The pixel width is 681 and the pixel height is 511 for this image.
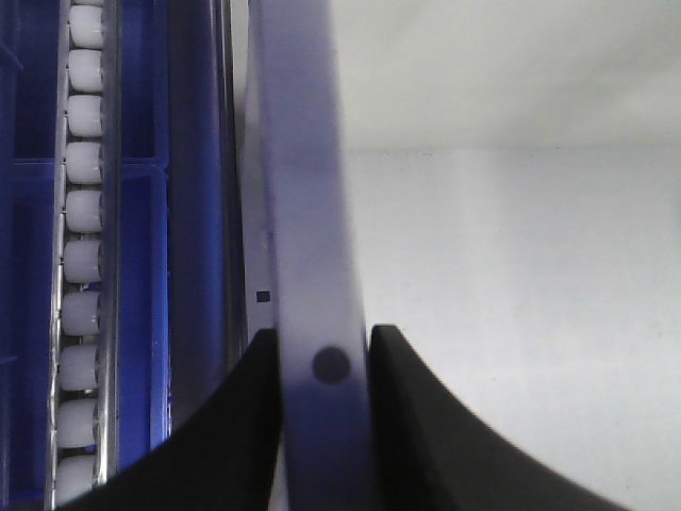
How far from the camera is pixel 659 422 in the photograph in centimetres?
32.0

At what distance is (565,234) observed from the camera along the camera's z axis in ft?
1.10

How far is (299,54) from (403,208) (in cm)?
22.2

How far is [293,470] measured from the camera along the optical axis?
9.1cm

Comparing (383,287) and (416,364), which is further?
(383,287)

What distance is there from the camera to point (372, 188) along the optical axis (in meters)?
0.32

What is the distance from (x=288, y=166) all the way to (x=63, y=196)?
0.999ft

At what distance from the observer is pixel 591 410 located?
1.038 feet

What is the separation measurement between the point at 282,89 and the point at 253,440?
6.4cm

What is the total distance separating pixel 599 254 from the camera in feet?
1.10

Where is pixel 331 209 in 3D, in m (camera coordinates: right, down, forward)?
(0.001, -0.005, 0.099)

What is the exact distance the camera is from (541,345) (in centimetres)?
31.9

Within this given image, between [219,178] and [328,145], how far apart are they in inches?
8.30

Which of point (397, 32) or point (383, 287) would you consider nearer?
point (397, 32)

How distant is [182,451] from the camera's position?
7.2 centimetres

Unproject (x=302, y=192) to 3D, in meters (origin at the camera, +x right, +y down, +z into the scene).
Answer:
(-0.005, -0.008, 0.099)

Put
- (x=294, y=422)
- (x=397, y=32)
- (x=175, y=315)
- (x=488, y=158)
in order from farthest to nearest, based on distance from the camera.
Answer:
(x=488, y=158) > (x=175, y=315) > (x=397, y=32) > (x=294, y=422)

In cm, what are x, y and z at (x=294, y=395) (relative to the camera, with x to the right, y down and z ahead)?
(-0.6, 2.9, 9.4)

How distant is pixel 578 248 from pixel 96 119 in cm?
33.3

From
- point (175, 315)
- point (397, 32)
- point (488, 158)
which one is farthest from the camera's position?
point (488, 158)

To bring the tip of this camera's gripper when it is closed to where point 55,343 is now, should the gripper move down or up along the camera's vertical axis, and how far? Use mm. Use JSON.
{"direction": "down", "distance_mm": 38}

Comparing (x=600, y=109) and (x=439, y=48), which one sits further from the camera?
(x=600, y=109)

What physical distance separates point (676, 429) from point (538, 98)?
0.22 m

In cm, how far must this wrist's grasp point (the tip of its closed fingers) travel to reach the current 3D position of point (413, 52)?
16.7

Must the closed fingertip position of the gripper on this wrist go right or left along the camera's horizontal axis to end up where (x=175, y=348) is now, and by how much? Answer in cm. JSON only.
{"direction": "left", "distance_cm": 7.9}

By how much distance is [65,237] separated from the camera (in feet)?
1.13

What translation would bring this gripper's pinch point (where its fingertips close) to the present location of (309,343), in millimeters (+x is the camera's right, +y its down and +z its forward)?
(-4, -10, -25)
